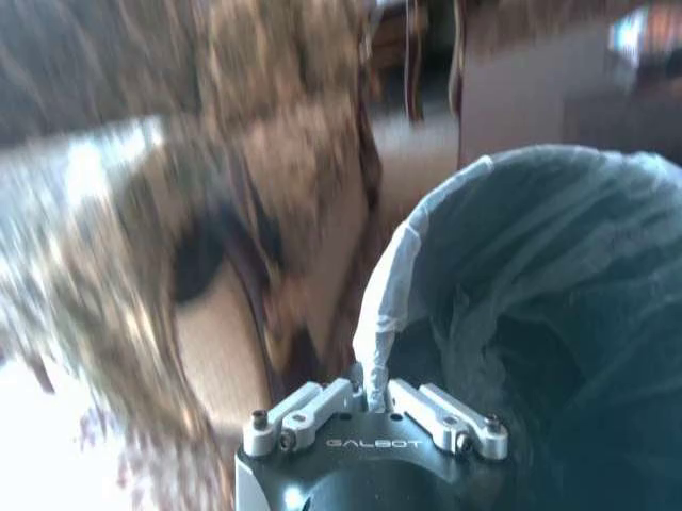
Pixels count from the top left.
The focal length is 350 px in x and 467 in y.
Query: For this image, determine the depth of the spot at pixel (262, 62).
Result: approximately 1120 mm
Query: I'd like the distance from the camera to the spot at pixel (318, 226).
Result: approximately 882 mm
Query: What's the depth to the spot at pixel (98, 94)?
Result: approximately 1024 mm
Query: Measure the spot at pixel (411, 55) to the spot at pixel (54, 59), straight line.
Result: approximately 1399 mm
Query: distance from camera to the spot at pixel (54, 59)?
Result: approximately 950 mm
